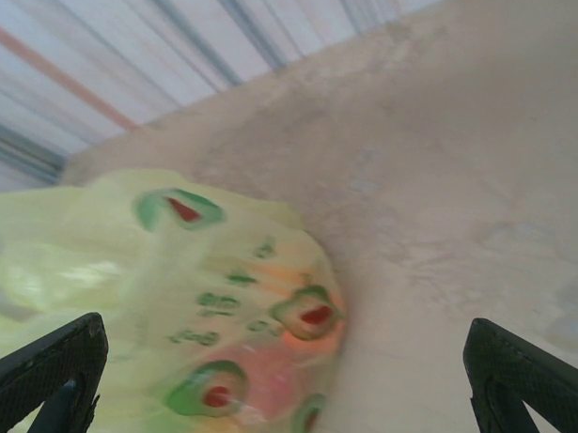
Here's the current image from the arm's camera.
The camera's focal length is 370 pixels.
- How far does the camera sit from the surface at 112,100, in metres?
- Looks like 0.658 metres.
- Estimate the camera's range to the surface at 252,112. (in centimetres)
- Roughly 54.1 centimetres from the viewpoint.
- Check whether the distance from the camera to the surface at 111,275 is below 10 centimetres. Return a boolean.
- false
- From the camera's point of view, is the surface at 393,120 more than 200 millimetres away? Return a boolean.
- true
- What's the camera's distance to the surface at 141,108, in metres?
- It's about 0.669 metres away.
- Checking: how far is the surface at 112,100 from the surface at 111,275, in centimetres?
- I get 56.6 centimetres.
